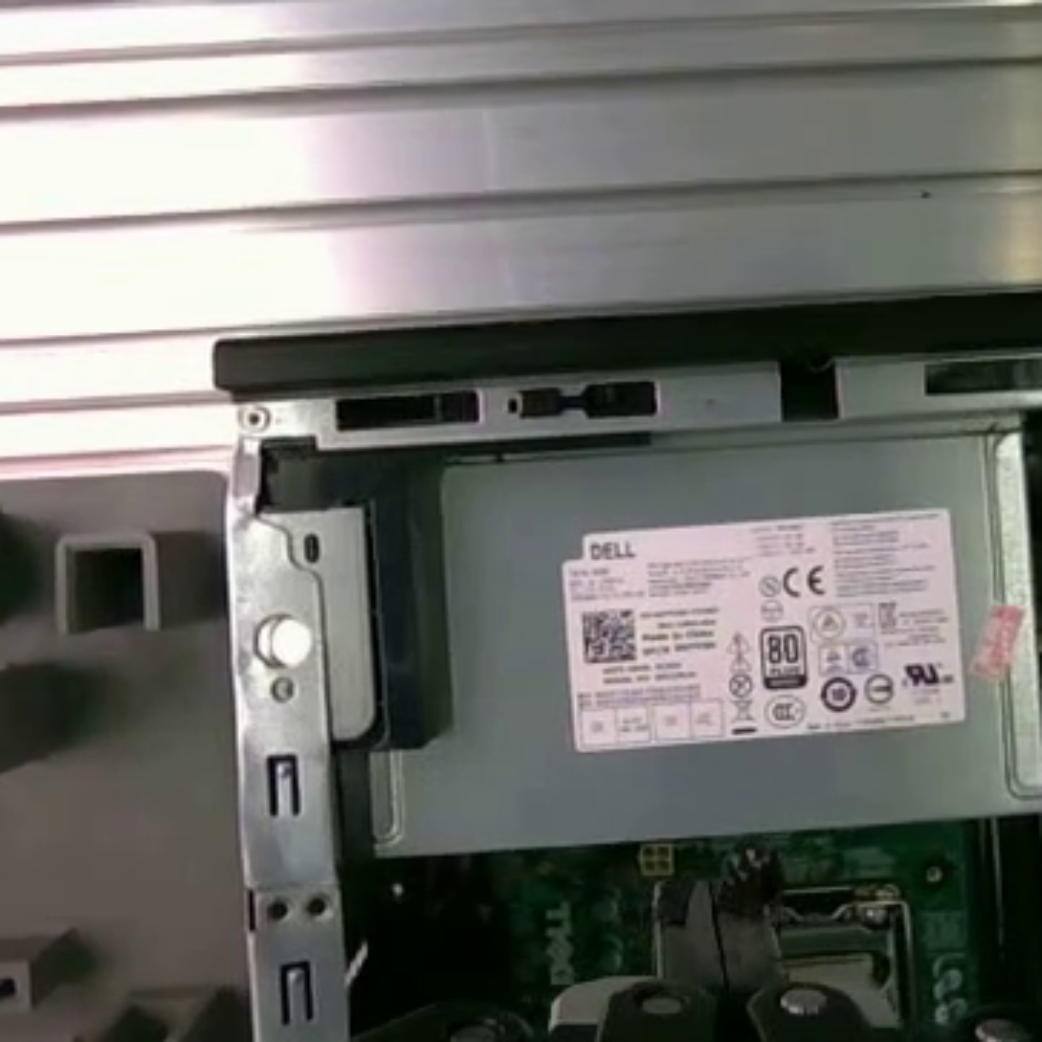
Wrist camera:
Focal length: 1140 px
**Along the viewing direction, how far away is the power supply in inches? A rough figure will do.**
About 9 in

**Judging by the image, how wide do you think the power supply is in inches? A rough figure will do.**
About 3 in

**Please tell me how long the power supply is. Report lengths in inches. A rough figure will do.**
About 4 in

